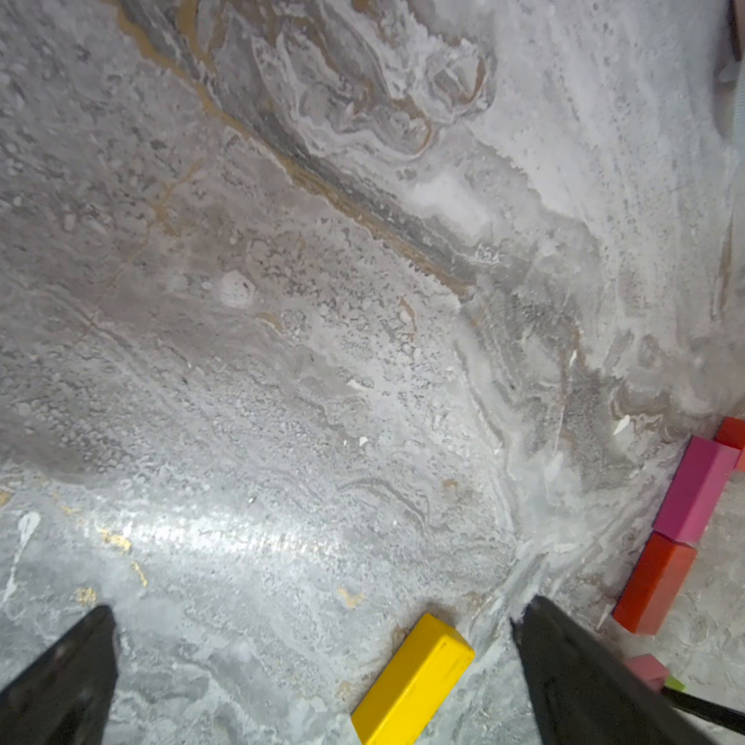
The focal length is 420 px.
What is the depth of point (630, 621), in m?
0.265
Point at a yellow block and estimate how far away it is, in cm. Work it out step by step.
Location: (424, 671)
Opposite edges: (384, 669), (438, 707)
Apparent size = sqrt((438 - 384)**2 + (707 - 669)**2) = 66 px
Physical size ~ 3.1 cm
Distance from the camera = focal length * physical size / apparent size = 420 * 3.1 / 66 = 19.7 cm
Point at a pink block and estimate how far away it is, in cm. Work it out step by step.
Location: (709, 459)
Opposite edges: (672, 540), (717, 442)
Apparent size = sqrt((717 - 672)**2 + (540 - 442)**2) = 108 px
Physical size ~ 6.1 cm
Distance from the camera = focal length * physical size / apparent size = 420 * 6.1 / 108 = 23.7 cm
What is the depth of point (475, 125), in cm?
14.1
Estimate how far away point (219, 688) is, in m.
0.160
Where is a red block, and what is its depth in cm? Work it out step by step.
Location: (663, 565)
Opposite edges: (631, 632), (675, 542)
Apparent size = sqrt((675 - 631)**2 + (632 - 542)**2) = 100 px
Physical size ~ 6.0 cm
Distance from the camera = focal length * physical size / apparent size = 420 * 6.0 / 100 = 25.2 cm
